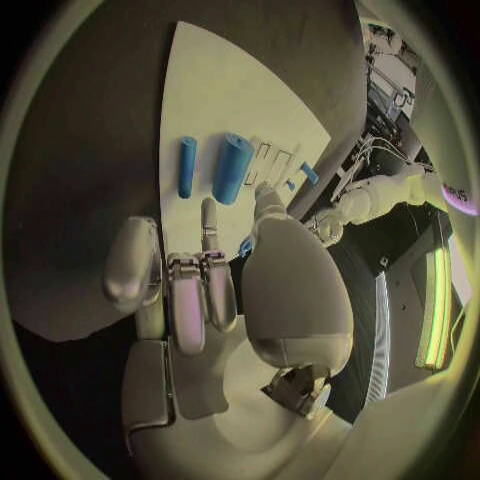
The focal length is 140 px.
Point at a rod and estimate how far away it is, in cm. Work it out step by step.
Pixel: (188, 166)
Endpoints: (184, 198), (189, 137)
Size in the image = √((189 - 184)² + (198 - 137)²) = 61 px
Physical size ≈ 4.9 cm
Depth = focal length · physical size / size in the image = 140 · 4.9 / 61 = 11.2 cm
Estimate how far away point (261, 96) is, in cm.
11.3
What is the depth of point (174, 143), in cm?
10.0
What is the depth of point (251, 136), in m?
0.14
